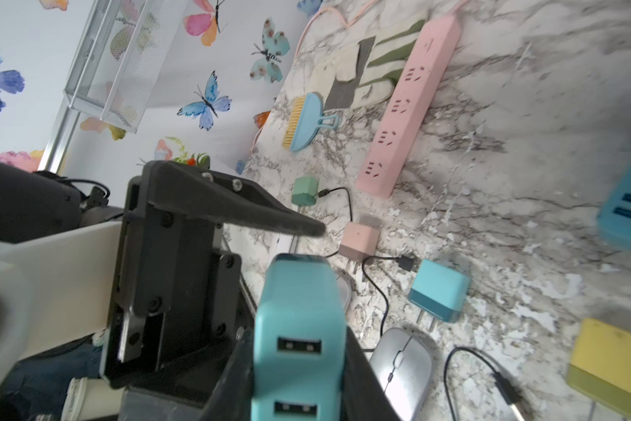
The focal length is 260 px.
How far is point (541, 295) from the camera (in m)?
0.21
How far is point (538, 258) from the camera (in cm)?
21.8
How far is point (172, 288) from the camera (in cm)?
11.9
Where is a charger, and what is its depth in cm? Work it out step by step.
Position in the image: (440, 283)
Edge pixels: (430, 313), (448, 268)
Apparent size = sqrt((448 - 430)^2 + (313 - 268)^2) = 48 px
Real size: about 4.3 cm
Depth = focal length * real size / apparent size = 260 * 4.3 / 48 = 23.3 cm
